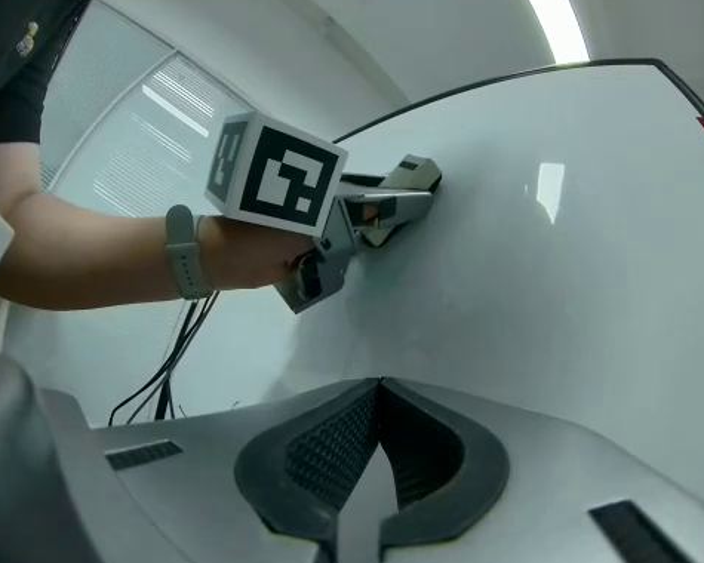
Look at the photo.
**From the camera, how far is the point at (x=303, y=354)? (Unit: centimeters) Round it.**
27 cm

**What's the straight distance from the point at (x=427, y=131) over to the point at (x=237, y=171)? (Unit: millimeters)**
314 mm

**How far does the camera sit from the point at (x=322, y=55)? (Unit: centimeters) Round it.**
135 cm

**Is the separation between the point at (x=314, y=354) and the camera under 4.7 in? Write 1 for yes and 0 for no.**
0

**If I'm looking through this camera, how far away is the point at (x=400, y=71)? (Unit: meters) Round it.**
1.40 m

